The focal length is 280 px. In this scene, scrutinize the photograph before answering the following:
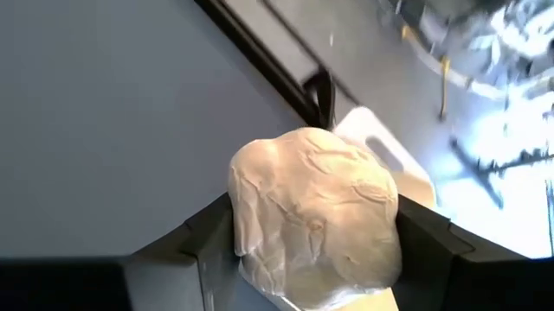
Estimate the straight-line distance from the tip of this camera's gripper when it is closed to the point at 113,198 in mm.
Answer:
190

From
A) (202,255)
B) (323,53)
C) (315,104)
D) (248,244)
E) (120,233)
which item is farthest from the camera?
(323,53)

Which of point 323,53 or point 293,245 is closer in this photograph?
point 293,245

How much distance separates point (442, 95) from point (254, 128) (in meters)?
2.763

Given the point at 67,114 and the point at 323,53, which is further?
the point at 323,53

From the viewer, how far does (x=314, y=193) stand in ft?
0.273

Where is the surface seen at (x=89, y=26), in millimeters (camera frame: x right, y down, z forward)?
(-181, -125, 269)

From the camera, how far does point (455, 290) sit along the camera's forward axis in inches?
2.36

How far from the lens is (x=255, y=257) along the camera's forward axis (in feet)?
0.279

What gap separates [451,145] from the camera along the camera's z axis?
2.342m

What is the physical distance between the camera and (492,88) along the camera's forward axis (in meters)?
2.959

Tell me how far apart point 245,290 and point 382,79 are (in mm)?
2180

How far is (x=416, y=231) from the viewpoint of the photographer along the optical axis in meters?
0.074

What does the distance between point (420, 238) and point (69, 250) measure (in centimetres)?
23.6

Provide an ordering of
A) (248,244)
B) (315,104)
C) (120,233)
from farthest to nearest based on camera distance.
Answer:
(315,104)
(120,233)
(248,244)

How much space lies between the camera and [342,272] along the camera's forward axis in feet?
0.264

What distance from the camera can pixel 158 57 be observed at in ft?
0.971

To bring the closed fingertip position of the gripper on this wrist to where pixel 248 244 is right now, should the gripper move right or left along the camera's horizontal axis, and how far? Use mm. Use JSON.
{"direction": "left", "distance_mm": 19}

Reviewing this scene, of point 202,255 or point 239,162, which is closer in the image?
point 202,255

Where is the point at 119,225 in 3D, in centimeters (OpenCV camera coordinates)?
(-12.7, 5.7, 22.7)

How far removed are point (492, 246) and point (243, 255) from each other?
0.211 feet

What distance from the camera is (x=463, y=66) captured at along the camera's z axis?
2751 mm

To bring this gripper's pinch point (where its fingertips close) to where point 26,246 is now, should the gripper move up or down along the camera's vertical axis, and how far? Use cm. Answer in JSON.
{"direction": "down", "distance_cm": 4.5}

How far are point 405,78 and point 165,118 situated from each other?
96.12 inches

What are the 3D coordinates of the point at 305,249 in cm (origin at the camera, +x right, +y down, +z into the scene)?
(0.8, 2.7, 8.2)

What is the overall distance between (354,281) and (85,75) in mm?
282

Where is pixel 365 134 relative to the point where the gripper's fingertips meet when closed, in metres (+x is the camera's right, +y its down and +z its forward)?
(0.087, -0.042, 0.201)
